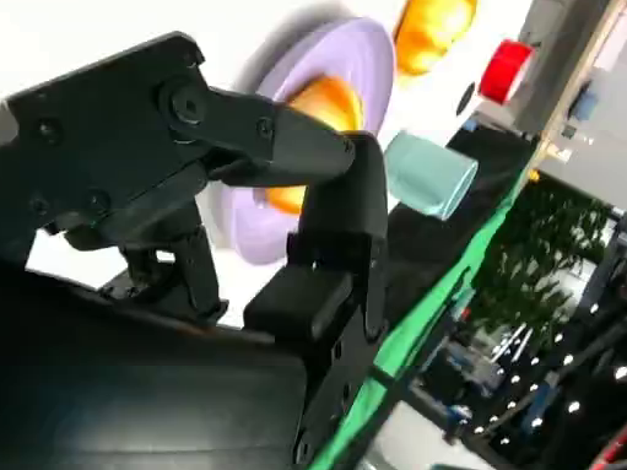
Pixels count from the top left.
(1) How far is the point at (524, 378) to the plate located at (366, 61)?
Solution: About 525 cm.
(2) I'd like the distance from the camera to the plate located at (366, 61).
Solution: About 38 cm from the camera.
(3) What's the camera's distance to the point at (560, 255)?
Solution: 401 cm, roughly.
(4) how far is it the point at (44, 47) to the point at (571, 133)
Solution: Just about 252 cm.
